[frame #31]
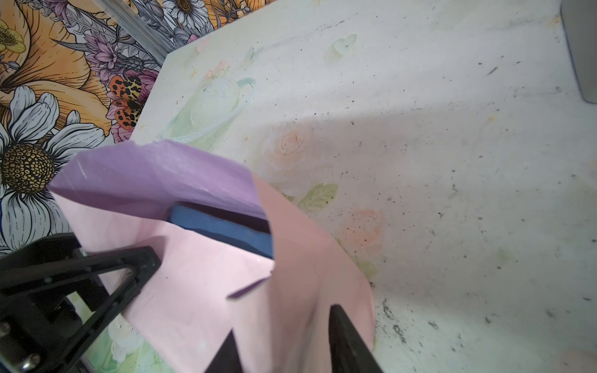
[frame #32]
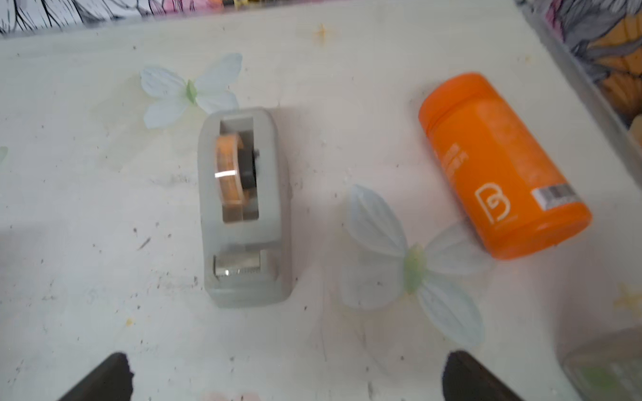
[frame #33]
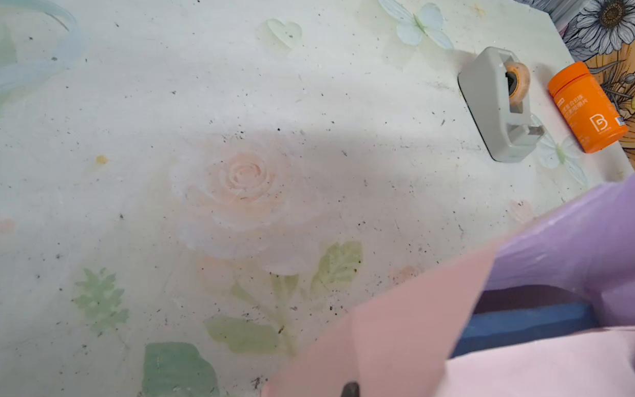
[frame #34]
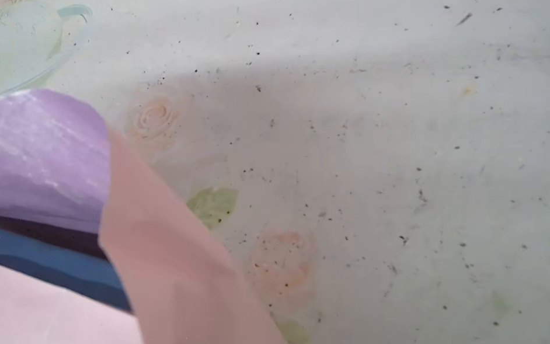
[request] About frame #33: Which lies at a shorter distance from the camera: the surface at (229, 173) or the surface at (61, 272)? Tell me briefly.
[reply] That's the surface at (61, 272).
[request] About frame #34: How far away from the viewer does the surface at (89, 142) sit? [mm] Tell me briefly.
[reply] 104 millimetres or so.
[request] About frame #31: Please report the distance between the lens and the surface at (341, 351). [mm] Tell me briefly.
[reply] 71 millimetres or so.
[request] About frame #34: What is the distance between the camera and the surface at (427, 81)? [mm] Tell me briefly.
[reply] I'd say 276 millimetres.
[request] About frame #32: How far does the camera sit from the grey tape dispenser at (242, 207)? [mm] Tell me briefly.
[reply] About 195 millimetres.
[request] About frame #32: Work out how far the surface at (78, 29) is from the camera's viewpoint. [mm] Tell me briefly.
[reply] Around 345 millimetres.
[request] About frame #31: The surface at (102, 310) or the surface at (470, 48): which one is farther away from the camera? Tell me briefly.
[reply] It would be the surface at (470, 48).
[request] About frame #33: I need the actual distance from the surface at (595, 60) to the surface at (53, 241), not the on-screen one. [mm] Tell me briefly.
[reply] Somewhere around 793 millimetres.
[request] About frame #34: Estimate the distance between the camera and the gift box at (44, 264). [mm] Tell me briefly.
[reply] It's 120 millimetres away.
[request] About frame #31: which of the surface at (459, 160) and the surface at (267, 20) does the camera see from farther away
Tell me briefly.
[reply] Farther: the surface at (267, 20)
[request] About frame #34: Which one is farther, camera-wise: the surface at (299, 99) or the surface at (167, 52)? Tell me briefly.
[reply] It's the surface at (167, 52).
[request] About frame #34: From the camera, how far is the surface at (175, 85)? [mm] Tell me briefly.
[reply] Around 316 millimetres.
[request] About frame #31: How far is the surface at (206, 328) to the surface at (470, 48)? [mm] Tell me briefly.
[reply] roughly 336 millimetres
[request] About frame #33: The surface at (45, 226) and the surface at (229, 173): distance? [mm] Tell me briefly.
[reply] ~105 millimetres
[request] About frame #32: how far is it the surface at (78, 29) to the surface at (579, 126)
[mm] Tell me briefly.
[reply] Just about 512 millimetres.
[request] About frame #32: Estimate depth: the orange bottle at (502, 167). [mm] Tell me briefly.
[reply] The orange bottle at (502, 167) sits about 194 millimetres away.
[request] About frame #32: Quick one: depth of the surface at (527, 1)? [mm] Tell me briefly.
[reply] It's about 387 millimetres away.
